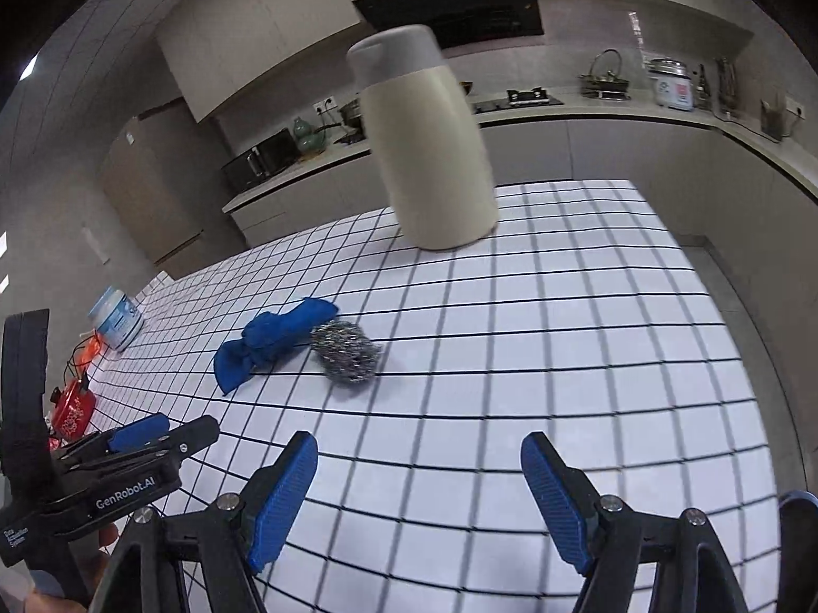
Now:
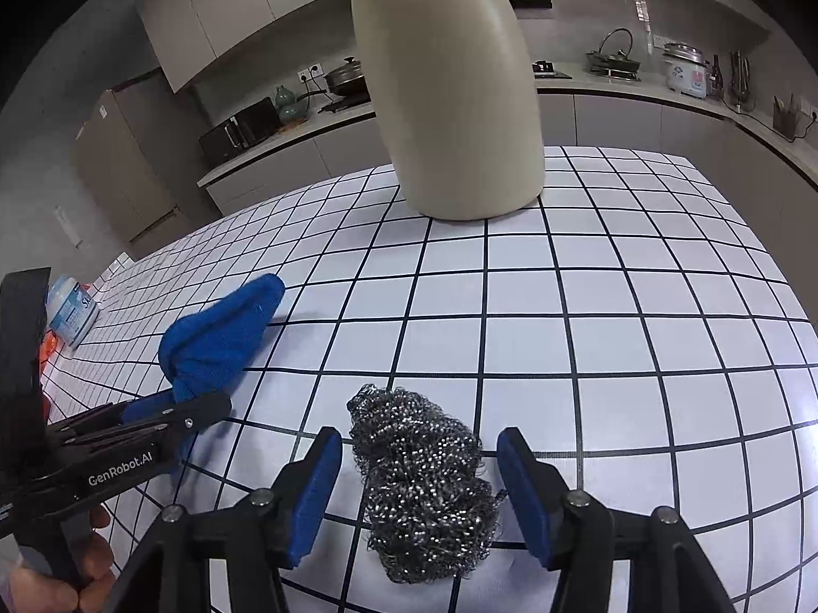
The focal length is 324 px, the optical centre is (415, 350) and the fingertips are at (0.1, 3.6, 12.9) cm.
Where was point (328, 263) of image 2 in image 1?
[352, 281]
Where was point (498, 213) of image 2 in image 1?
[461, 243]
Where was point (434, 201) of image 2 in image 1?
[421, 238]
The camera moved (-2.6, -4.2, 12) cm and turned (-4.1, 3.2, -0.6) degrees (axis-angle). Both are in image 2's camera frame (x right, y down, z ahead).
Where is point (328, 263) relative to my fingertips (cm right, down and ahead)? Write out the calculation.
Match in image 1: (352, 281)
Lens distortion: too large to triangulate
Depth ≈ 24.1 cm
Right of the camera ≈ -6.8 cm
Down from the camera ≈ -6.8 cm
Offset = (right, down, depth) − fingertips = (-6.8, -6.8, 24.1) − (0.1, 3.6, 12.9) = (-6.9, -10.4, 11.2) cm
Between the fingers? no
